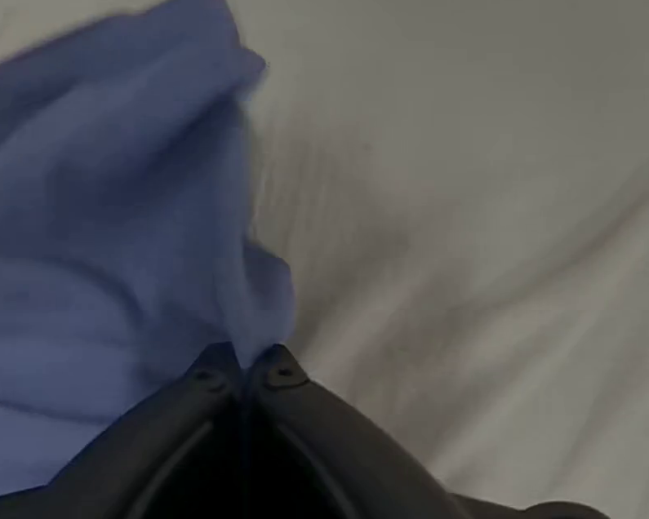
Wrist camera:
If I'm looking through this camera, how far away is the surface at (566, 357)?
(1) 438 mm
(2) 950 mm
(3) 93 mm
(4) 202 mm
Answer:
4
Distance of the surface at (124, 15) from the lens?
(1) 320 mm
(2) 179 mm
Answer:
2
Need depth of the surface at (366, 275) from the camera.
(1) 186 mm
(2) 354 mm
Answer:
1
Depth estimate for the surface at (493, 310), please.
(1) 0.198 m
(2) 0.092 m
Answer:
1
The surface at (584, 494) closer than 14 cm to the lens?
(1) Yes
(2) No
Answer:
2
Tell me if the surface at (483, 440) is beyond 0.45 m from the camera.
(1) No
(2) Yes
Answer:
1
